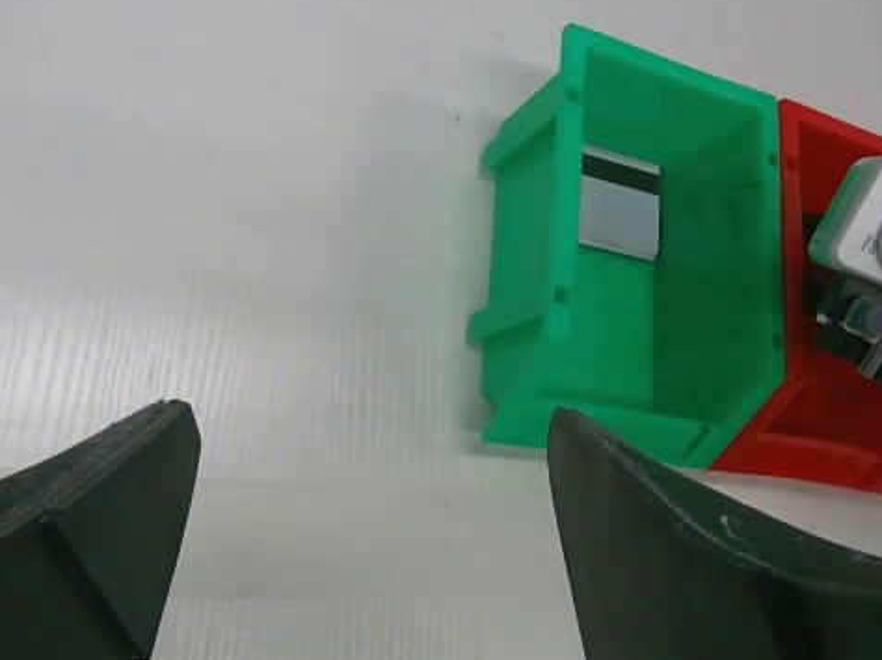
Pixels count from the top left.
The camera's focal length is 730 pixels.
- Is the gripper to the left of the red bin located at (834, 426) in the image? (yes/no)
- yes
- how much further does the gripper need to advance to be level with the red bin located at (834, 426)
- 0.138 m
